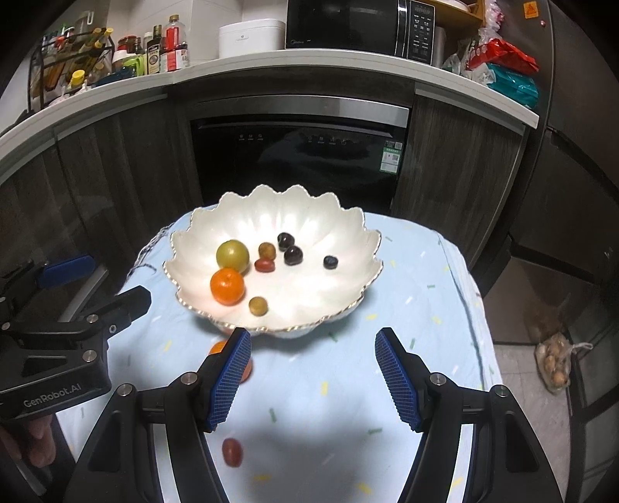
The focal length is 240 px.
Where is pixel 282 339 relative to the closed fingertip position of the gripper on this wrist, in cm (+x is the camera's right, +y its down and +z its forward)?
(-3.6, 4.6, 13.3)

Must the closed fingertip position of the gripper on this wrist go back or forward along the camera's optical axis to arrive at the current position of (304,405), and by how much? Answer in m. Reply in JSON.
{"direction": "forward", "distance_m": 0.078}

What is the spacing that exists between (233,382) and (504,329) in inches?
37.64

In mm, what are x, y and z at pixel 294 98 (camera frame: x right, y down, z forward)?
(-43, -391, 448)

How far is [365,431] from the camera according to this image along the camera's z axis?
18.6 centimetres

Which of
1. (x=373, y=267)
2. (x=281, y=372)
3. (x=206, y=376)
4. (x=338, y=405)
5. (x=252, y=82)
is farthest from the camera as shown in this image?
(x=252, y=82)

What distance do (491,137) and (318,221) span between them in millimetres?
488

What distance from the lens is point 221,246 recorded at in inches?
11.80

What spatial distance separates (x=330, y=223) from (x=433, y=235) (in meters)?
0.201

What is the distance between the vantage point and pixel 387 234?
0.416 metres

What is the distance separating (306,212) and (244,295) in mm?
179

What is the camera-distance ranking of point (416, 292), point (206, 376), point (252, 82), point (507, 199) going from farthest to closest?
point (507, 199)
point (252, 82)
point (416, 292)
point (206, 376)

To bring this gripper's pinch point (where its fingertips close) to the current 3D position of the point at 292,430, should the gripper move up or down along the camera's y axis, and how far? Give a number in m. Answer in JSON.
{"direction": "down", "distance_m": 0.118}

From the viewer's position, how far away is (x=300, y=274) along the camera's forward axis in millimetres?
331

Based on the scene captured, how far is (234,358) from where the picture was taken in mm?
93

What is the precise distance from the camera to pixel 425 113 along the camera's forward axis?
41.1 cm

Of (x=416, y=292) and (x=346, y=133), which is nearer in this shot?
(x=416, y=292)

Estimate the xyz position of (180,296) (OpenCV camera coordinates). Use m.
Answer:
(-0.138, 0.030, 0.218)

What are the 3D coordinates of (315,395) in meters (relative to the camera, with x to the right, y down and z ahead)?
(0.002, 0.129, 0.215)

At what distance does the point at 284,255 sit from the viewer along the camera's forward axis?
0.338 meters

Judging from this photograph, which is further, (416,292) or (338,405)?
(416,292)

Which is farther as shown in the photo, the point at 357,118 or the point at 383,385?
the point at 357,118

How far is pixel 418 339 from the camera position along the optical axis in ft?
0.859

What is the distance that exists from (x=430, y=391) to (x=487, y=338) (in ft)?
0.909

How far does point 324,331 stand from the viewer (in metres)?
0.274

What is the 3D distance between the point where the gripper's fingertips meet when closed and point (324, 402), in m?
0.128

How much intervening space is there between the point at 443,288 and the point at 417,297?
0.174 feet
